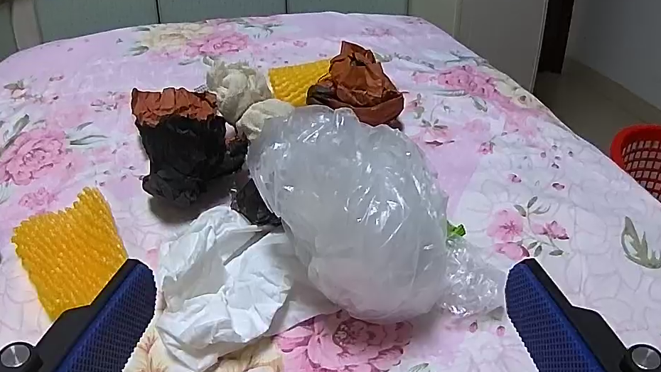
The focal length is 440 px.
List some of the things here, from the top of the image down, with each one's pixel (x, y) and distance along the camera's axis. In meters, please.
brown crumpled paper: [355, 80], 0.319 m
yellow foam net: [291, 84], 0.372 m
white crumpled tissue: [236, 87], 0.297 m
brown crumpled paper: [148, 108], 0.231 m
white crumpled tissue: [251, 123], 0.291 m
black crumpled paper: [183, 134], 0.239 m
black crumpled paper: [246, 200], 0.230 m
clear plastic bag: [362, 205], 0.157 m
yellow foam net: [68, 255], 0.197 m

